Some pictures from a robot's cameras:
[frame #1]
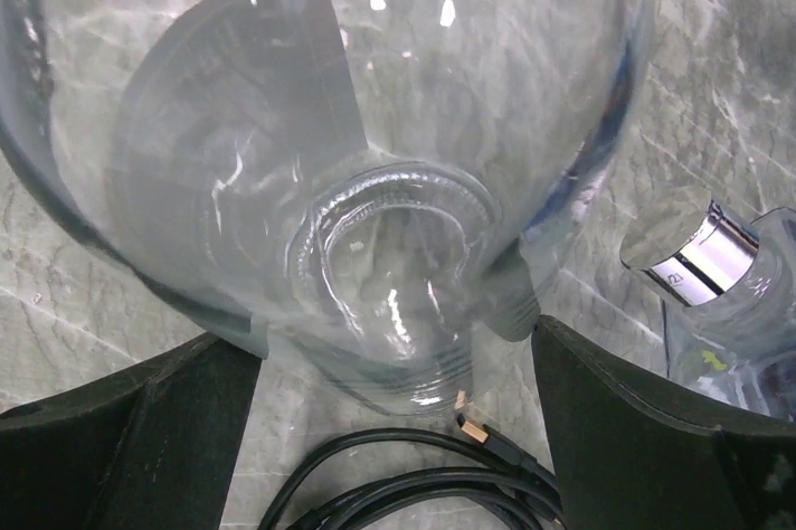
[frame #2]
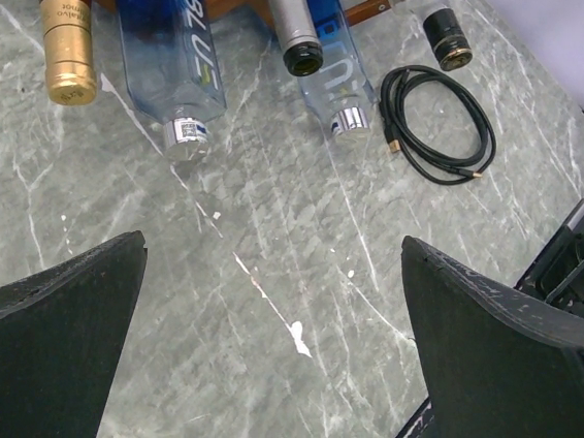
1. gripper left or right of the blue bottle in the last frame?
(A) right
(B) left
A
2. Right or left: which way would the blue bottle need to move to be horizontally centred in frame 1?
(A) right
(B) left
B
